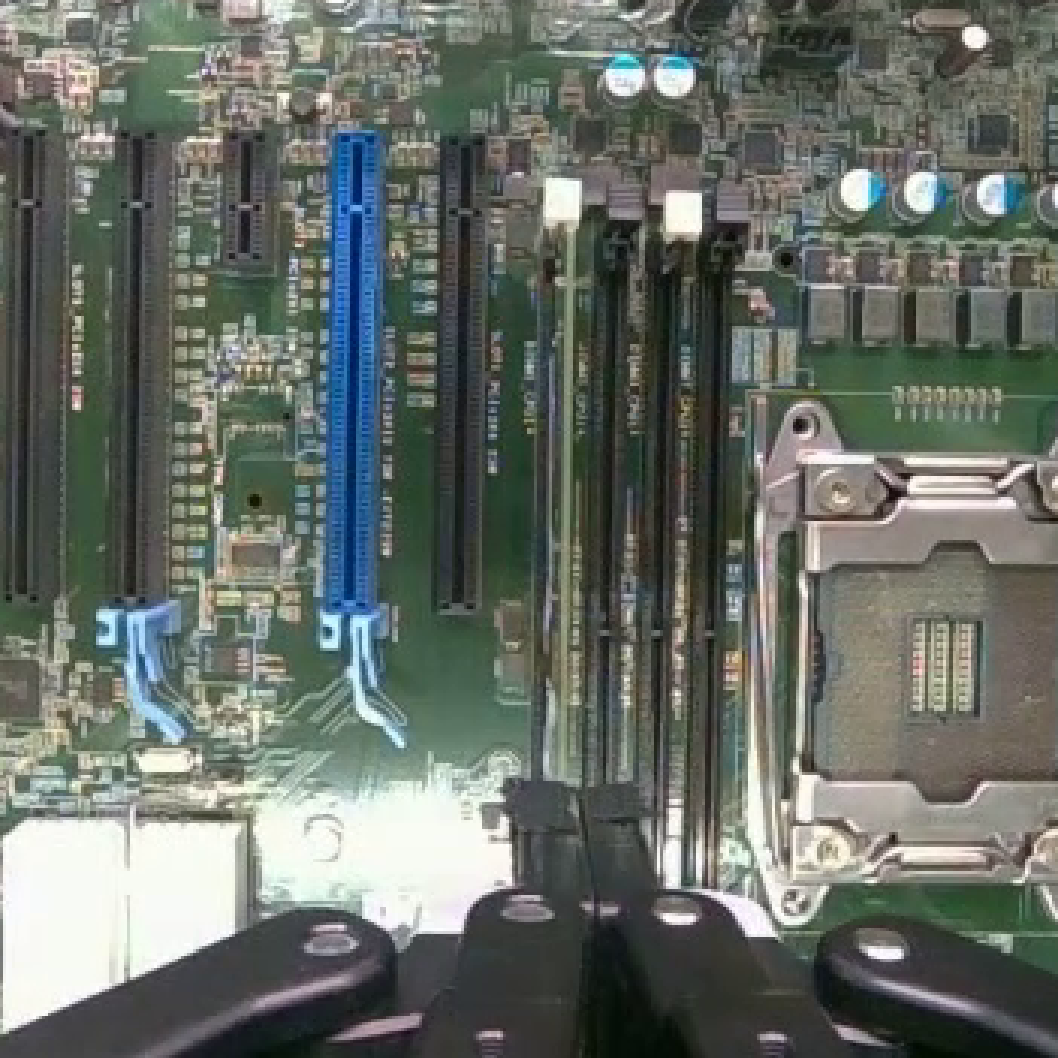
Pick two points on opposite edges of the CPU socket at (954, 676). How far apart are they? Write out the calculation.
Actual size ≈ 8.2 cm
Edge pixels: (952, 877), (957, 455)
Size in the image = √((957 - 952)² + (877 - 455)²) = 422 px
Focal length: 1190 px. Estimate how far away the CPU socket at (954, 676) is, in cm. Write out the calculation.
Depth = focal length · actual size / size in the image = 1190 · 8.2 / 422 = 23.1 cm
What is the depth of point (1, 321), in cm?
22.9
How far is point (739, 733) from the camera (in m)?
0.23
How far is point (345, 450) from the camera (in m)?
0.22
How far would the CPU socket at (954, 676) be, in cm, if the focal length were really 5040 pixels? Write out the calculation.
Depth = focal length · actual size / size in the image = 5040 · 8.2 / 422 = 97.9 cm
